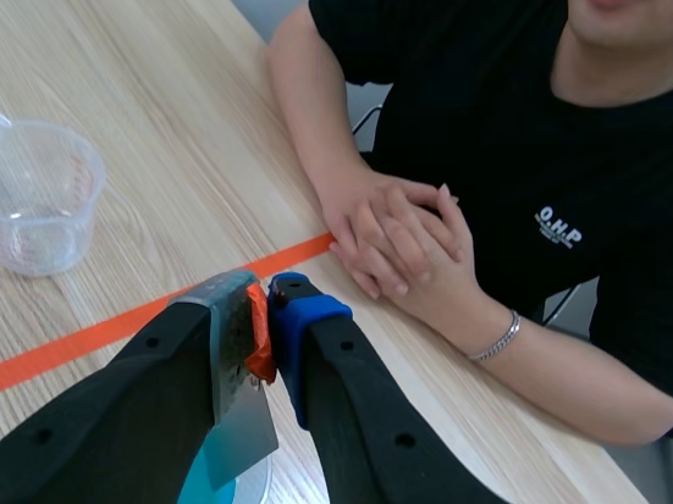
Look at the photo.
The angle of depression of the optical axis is 46 deg.
